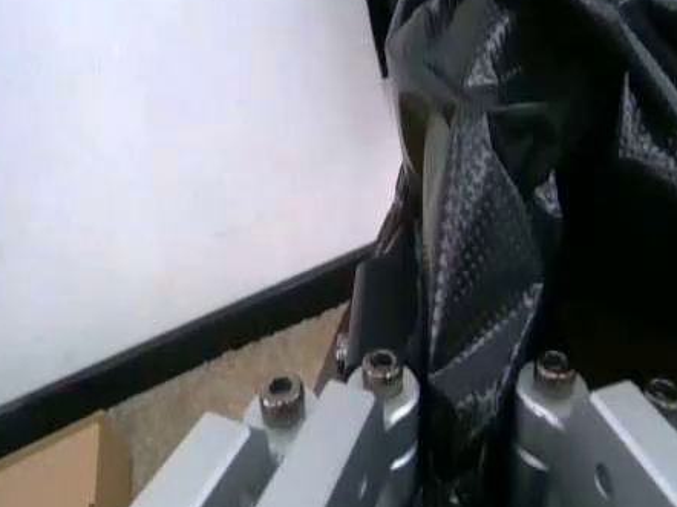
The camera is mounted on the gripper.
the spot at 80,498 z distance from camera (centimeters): 48.2
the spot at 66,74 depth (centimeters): 42.4
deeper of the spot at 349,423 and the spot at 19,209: spot at 19,209
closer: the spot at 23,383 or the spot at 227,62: spot at 227,62
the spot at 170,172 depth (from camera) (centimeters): 48.5
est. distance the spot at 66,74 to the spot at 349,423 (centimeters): 43.0
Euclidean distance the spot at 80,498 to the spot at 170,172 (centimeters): 23.8
